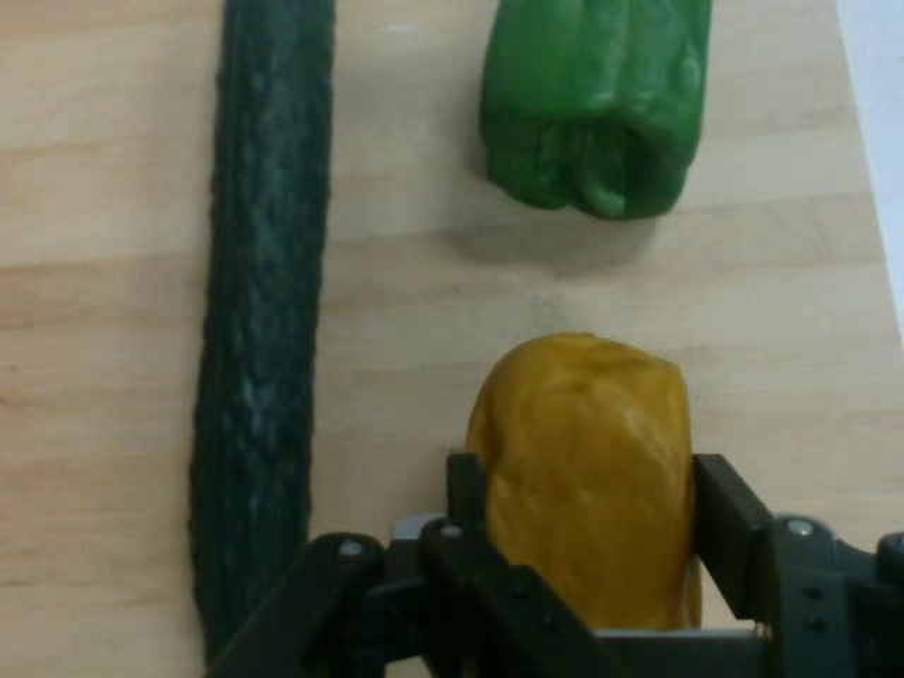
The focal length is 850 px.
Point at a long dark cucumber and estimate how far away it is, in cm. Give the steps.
Pixel: (262, 325)
Endpoints: (203, 329), (316, 336)
Size in the image = √((316 − 203)² + (336 − 329)²) = 113 px
Actual size ≈ 3.4 cm
Depth = focal length × actual size ÷ size in the image = 850 × 3.4 ÷ 113 = 25.6 cm
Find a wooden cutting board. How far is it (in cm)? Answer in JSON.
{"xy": [425, 312], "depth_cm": 28.8}
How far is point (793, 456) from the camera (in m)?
0.264
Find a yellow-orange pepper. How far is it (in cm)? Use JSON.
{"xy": [586, 473], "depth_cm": 16.5}
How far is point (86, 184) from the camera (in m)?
0.316
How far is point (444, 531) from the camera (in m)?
0.133
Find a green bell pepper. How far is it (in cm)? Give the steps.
Pixel: (593, 99)
Endpoints: (482, 94), (703, 114)
Size in the image = √((703 − 482)² + (114 − 94)²) = 222 px
Actual size ≈ 6.1 cm
Depth = focal length × actual size ÷ size in the image = 850 × 6.1 ÷ 222 = 23.4 cm
